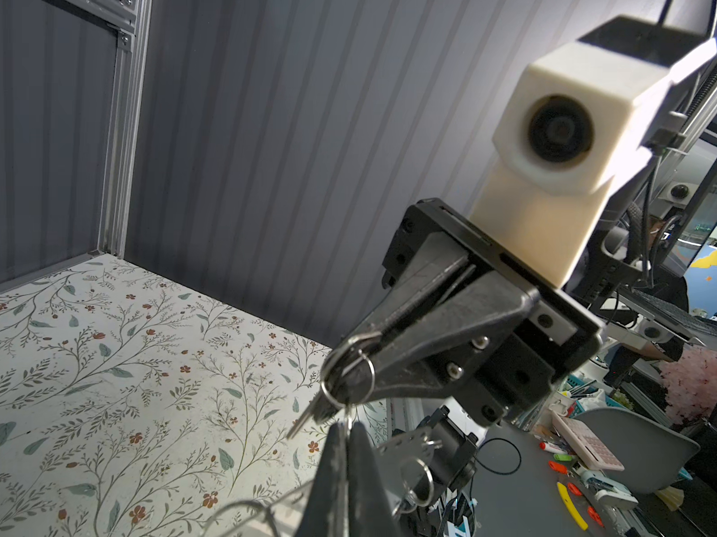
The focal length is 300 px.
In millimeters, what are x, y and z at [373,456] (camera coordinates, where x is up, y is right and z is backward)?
(-46, 4, -79)

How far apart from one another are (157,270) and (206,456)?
0.514 m

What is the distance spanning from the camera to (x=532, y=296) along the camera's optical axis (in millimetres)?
125

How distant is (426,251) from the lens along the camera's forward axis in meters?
0.139

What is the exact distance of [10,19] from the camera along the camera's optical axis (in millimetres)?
393

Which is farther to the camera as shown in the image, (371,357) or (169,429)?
(169,429)

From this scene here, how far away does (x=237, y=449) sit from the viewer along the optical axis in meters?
0.430

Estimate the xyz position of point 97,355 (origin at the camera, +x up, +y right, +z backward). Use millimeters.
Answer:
(-128, -414, -456)

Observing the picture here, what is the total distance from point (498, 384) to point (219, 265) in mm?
715

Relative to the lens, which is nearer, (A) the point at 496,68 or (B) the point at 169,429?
(B) the point at 169,429

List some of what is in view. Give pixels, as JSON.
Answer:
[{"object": "silver split ring", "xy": [349, 382]}]

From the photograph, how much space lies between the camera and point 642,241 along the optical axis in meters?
0.226

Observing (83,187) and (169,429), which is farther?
(83,187)

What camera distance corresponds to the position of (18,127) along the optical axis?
0.448 meters

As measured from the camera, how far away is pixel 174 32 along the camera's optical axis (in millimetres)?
572

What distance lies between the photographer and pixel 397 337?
4.46 inches

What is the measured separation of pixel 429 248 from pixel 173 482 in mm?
430

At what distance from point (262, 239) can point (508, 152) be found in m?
0.660
